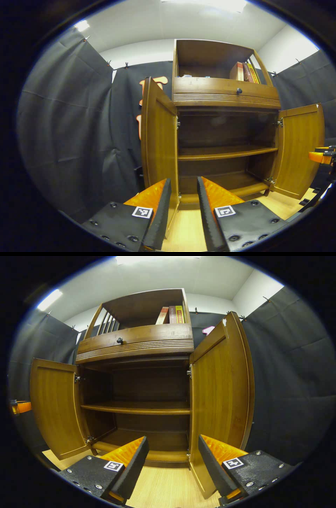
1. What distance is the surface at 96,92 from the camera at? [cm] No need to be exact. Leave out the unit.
81
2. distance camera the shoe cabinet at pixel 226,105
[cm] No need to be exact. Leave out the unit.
40
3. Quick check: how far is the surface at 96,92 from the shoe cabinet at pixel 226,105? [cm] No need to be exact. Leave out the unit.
100
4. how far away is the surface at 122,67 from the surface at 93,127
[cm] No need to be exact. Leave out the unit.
89
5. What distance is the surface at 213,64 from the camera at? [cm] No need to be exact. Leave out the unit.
79
